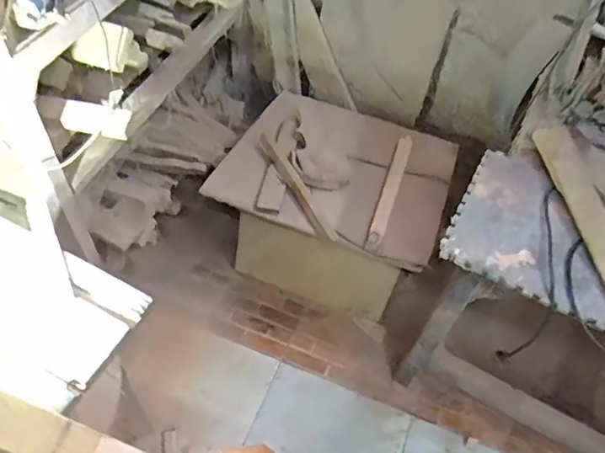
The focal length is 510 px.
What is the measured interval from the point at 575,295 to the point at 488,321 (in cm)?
72.0

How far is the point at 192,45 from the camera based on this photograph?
4.531 ft

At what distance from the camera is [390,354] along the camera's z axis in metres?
1.517

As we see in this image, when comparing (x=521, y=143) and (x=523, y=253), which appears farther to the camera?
(x=521, y=143)

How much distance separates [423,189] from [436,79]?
39.3 centimetres

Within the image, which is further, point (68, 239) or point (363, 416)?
point (363, 416)

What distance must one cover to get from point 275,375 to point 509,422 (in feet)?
2.117

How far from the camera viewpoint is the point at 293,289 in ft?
5.323

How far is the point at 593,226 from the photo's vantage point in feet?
2.958

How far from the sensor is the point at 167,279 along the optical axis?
1.641 meters

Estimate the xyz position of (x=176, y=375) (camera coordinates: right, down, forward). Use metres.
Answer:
(-0.356, 0.423, 1.450)

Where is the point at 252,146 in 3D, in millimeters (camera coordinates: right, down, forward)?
(-144, -230, 1469)

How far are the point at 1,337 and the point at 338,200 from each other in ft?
2.875

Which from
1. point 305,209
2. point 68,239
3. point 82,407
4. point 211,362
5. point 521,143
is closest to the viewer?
point 82,407

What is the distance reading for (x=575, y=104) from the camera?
102.8 centimetres

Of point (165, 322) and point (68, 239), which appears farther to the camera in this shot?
point (165, 322)

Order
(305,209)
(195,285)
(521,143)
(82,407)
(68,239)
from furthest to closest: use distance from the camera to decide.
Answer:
1. (195,285)
2. (305,209)
3. (68,239)
4. (521,143)
5. (82,407)

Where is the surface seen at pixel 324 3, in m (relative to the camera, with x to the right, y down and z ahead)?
(0.067, -0.668, 1.538)

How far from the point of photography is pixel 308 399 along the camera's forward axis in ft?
4.617

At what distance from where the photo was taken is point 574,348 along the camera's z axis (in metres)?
1.463

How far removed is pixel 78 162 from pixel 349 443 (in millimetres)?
968

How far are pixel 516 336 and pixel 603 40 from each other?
0.907 metres

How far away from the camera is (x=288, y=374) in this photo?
1441 millimetres
